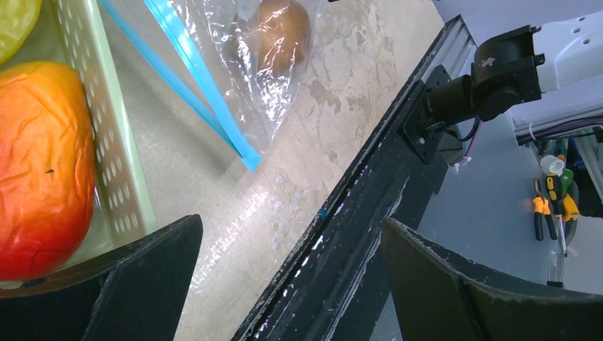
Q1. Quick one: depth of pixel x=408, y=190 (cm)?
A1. 39.9

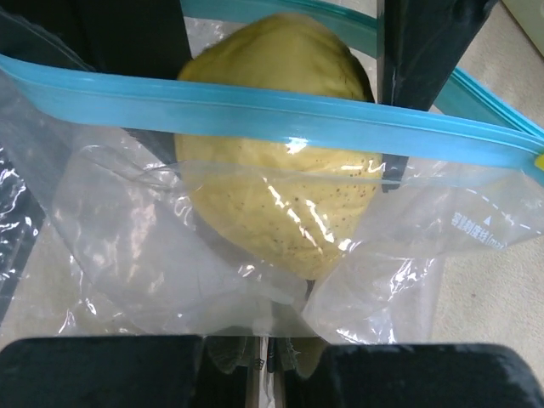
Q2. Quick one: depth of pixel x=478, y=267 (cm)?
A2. 17.4

